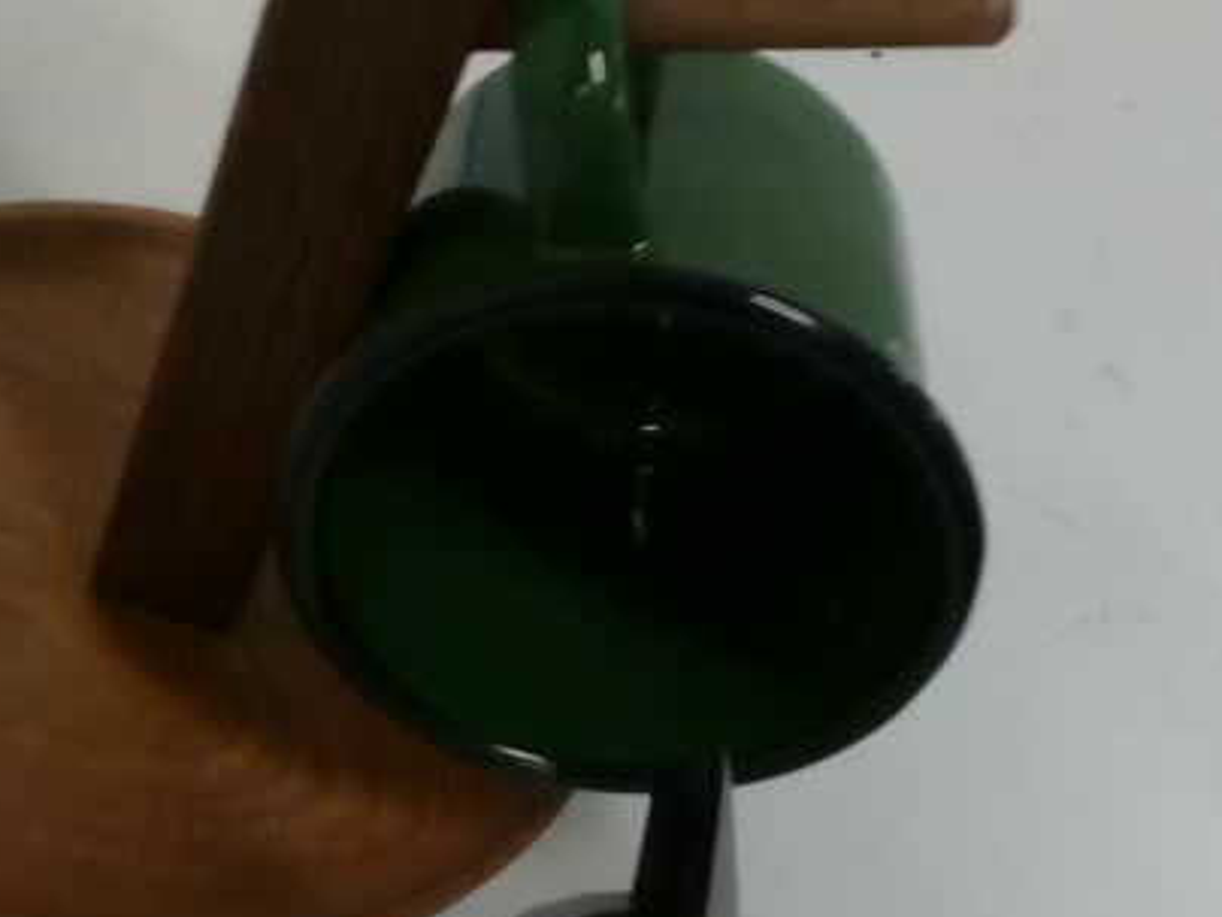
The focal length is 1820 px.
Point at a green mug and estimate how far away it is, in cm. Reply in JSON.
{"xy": [630, 497], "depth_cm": 29.4}
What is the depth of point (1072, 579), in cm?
42.9
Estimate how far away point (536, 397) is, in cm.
29.6
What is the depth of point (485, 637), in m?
0.265
